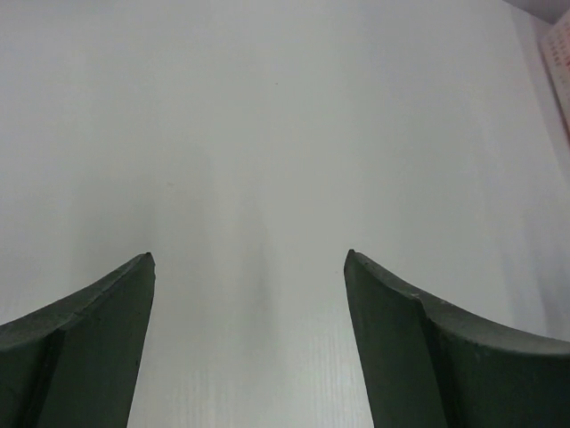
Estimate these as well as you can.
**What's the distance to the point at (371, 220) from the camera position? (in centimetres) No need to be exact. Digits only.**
37

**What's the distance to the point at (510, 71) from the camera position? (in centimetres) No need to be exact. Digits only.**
59

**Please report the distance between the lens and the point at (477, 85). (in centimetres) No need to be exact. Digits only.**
54

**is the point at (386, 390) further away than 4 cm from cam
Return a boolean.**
true

